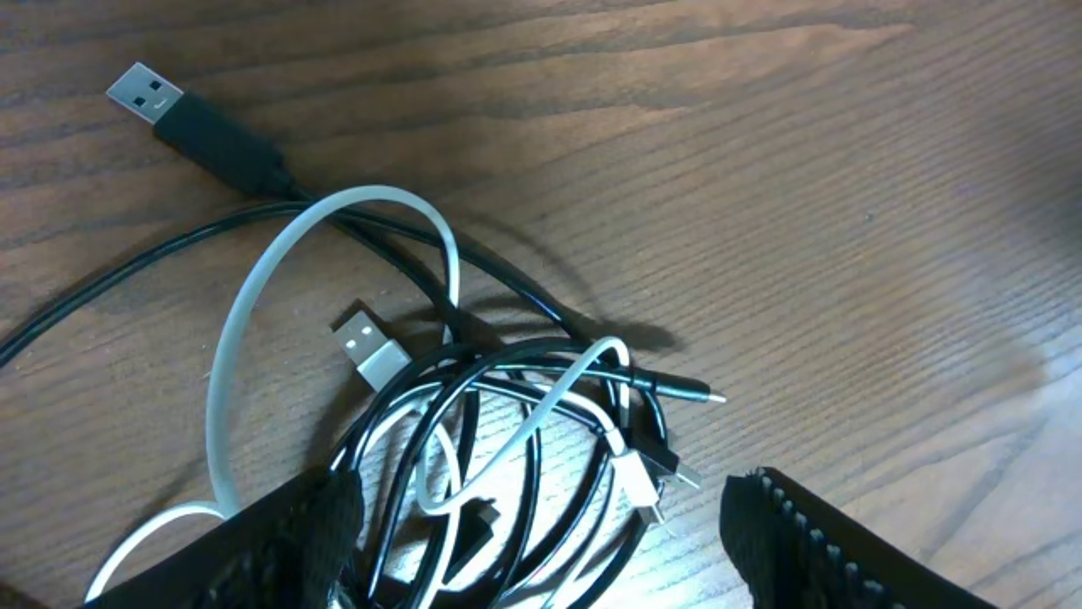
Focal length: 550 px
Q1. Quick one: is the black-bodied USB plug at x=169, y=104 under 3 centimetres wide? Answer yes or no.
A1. yes

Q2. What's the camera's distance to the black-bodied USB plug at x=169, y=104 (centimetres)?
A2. 13.9 centimetres

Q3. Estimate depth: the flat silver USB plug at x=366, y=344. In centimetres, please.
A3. 16.4 centimetres

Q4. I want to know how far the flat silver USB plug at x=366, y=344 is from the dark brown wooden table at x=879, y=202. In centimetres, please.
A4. 19.7 centimetres

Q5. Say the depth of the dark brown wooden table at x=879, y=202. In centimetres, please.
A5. 21.2 centimetres

